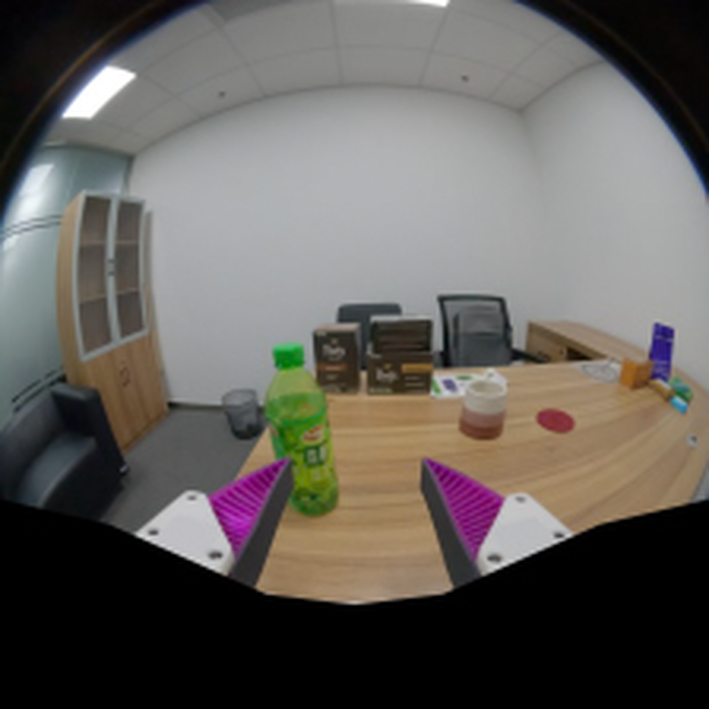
Say whether the spot at (580, 302) is located less than 30 in from the camera that shot this. Write 1 for yes and 0 for no.
0

Checking: how far is the green bottle from my camera right now, in inches?
9.5 in

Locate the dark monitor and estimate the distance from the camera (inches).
dark monitor not visible

The spot at (311, 428) vs the spot at (451, 498): how much deeper into the scene is the first, in inches?
5.5 in

